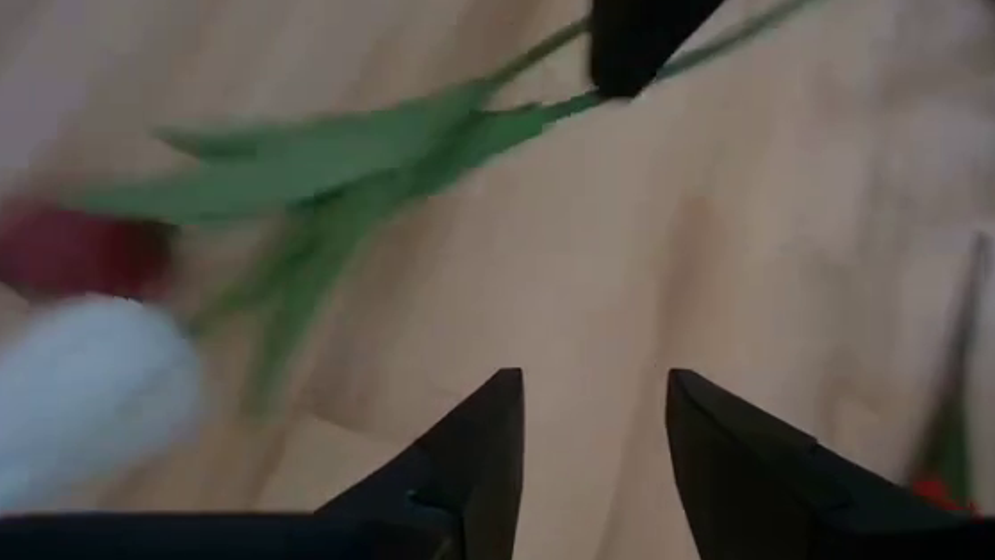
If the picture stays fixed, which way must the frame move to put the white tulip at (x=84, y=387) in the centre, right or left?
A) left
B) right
A)
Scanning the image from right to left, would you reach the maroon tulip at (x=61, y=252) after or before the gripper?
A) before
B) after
B)
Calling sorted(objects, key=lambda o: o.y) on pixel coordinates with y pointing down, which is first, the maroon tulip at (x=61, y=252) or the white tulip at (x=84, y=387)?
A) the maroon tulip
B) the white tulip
A)
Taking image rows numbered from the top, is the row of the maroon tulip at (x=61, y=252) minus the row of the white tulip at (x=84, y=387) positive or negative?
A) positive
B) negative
B)
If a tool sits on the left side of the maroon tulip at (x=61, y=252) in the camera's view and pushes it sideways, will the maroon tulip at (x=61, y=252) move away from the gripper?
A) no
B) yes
A)
